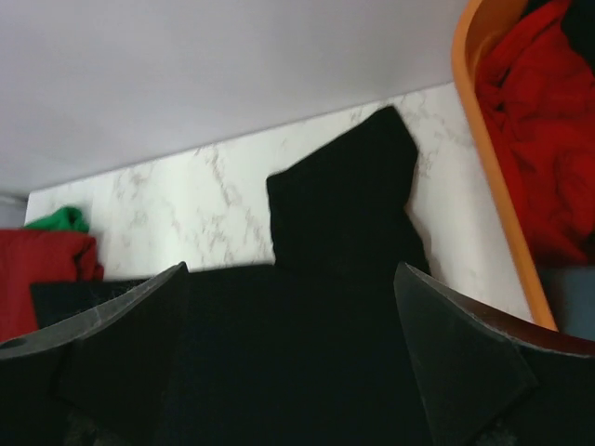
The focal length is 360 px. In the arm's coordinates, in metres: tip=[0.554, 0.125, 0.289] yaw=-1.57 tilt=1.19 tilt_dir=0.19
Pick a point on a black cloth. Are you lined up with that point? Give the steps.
Black cloth: at (341, 225)
Going straight down, the gripper lands at: (403, 307)
Offset right in the picture ≈ -0.062 m
Offset up in the picture ≈ 0.096 m
Picture right, in the arm's axes = (cos(yaw), sin(yaw)) = (cos(-1.57), sin(-1.57)) = (0.001, -1.000)
Picture up, in the arm's axes = (-sin(yaw), cos(yaw)) = (1.000, 0.001)
Move = offset right × picture right + offset up × picture up = -0.062 × (0.001, -1.000) + 0.096 × (1.000, 0.001) = (0.096, 0.062) m
Goal = tip + move = (0.554, 0.125) + (0.096, 0.062) = (0.650, 0.187) m
Distance to move = √(0.096² + 0.062²) = 0.114 m
Lined up (within 0.02 m)? 0.114 ≥ 0.02, so no
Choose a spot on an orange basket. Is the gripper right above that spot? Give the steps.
Orange basket: at (486, 19)
Going straight down, the gripper lands at: (403, 307)
Offset right in the picture ≈ 0.100 m
Offset up in the picture ≈ 0.181 m
Picture right, in the arm's axes = (cos(yaw), sin(yaw)) = (cos(-1.57), sin(-1.57)) = (0.001, -1.000)
Picture up, in the arm's axes = (-sin(yaw), cos(yaw)) = (1.000, 0.001)
Move = offset right × picture right + offset up × picture up = 0.100 × (0.001, -1.000) + 0.181 × (1.000, 0.001) = (0.181, -0.100) m
Goal = tip + move = (0.554, 0.125) + (0.181, -0.100) = (0.735, 0.025) m
Distance to move = √(0.181² + (-0.100)²) = 0.207 m
Lined up (within 0.02 m)? 0.207 ≥ 0.02, so no
